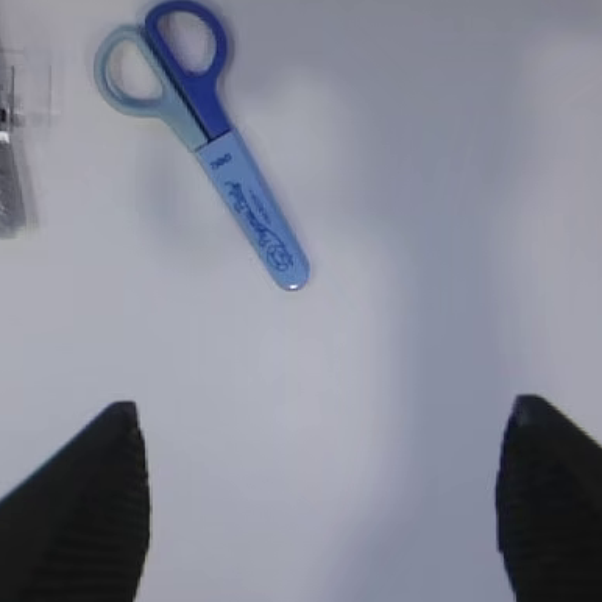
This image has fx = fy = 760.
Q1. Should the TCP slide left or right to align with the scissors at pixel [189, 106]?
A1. left

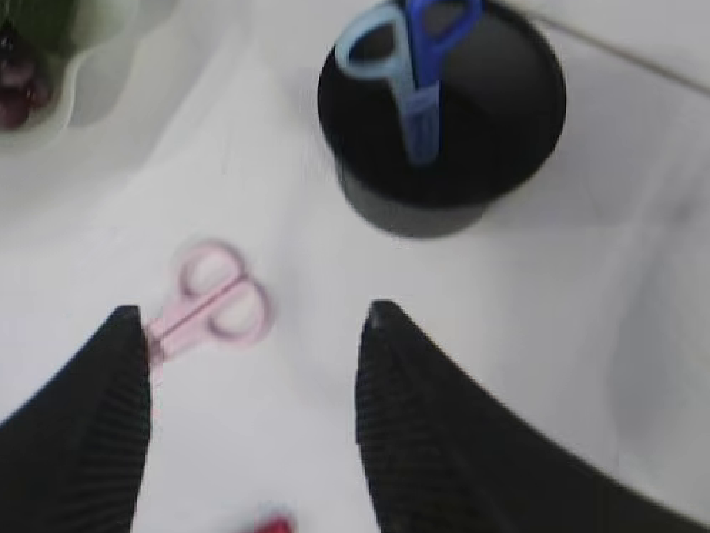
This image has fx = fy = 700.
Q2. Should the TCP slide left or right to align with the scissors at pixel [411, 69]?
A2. right

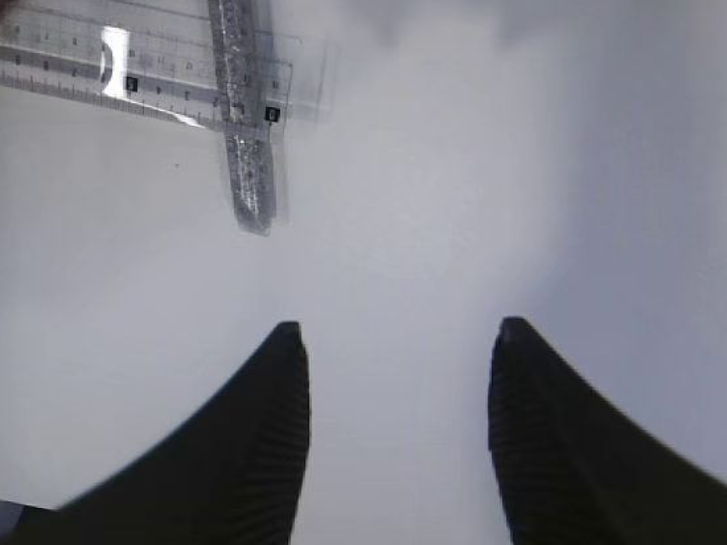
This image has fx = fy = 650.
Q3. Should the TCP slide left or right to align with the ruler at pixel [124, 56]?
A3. left

